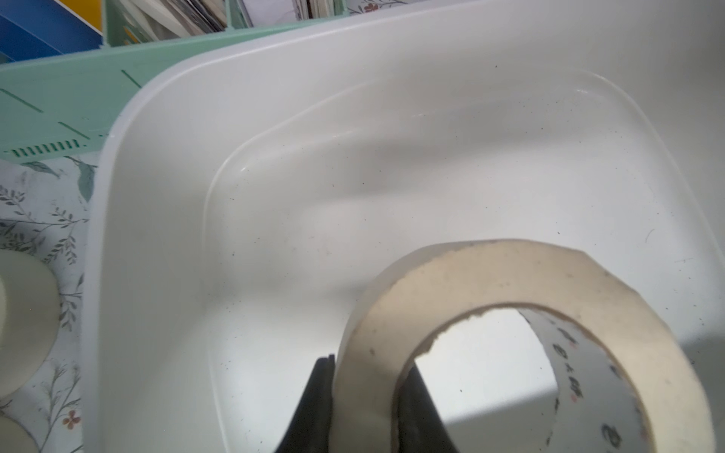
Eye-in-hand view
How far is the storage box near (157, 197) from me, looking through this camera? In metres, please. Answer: Depth: 0.172 m.
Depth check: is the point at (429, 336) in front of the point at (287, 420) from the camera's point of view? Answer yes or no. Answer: yes
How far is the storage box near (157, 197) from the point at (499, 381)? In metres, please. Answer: 0.288 m
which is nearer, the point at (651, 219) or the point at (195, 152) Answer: The nearer one is the point at (195, 152).
